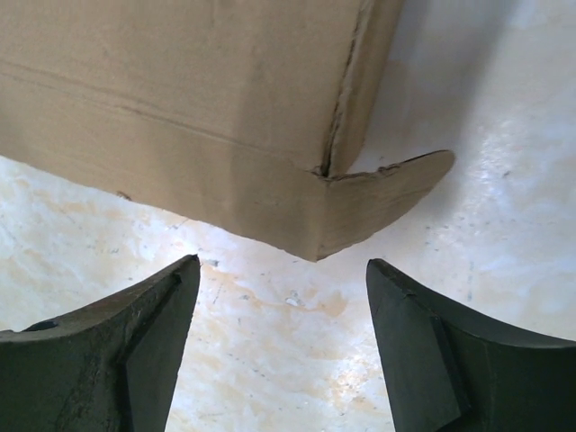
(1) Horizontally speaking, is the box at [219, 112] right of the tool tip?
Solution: no
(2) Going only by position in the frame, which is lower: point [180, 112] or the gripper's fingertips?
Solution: the gripper's fingertips
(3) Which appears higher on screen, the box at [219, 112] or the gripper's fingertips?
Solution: the box at [219, 112]
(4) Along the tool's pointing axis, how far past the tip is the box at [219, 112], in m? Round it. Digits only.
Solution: 0.02
